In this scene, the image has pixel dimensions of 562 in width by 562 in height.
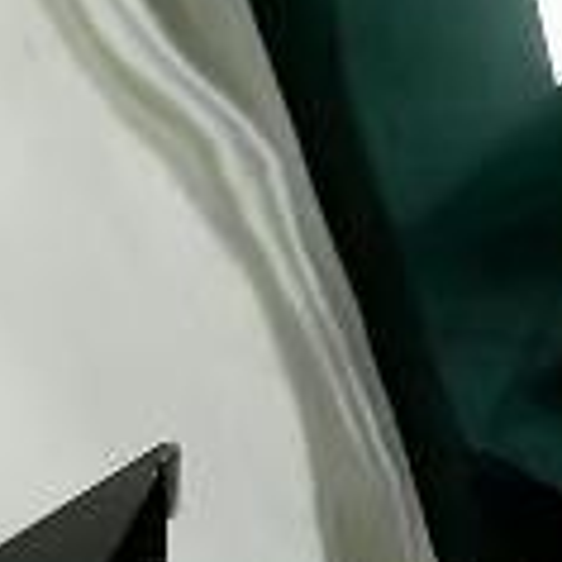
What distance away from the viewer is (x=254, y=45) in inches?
5.86

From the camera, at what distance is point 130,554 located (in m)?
0.134

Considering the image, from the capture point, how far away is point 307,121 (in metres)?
0.151

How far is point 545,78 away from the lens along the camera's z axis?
5.04 inches

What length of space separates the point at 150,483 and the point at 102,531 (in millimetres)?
17

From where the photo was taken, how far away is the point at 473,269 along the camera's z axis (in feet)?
0.484

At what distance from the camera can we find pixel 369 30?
138 mm

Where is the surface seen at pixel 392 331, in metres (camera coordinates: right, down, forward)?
(0.017, 0.007, 0.162)

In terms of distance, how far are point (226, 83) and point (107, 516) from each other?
6.0 cm

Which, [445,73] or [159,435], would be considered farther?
[159,435]

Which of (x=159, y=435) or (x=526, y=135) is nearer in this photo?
(x=526, y=135)

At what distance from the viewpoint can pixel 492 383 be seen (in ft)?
0.511

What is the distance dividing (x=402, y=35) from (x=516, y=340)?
0.044m

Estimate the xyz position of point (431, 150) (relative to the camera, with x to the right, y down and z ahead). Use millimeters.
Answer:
(19, -17, 142)

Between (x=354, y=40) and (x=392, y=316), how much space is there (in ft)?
0.137

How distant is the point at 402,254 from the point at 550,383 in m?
0.027

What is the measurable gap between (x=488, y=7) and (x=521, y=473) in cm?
6.6

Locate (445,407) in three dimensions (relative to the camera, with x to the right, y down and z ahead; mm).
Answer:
(25, 19, 163)

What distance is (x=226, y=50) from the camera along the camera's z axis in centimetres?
14.9

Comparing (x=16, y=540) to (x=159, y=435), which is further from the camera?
(x=159, y=435)

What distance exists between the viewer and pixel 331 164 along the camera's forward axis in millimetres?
152
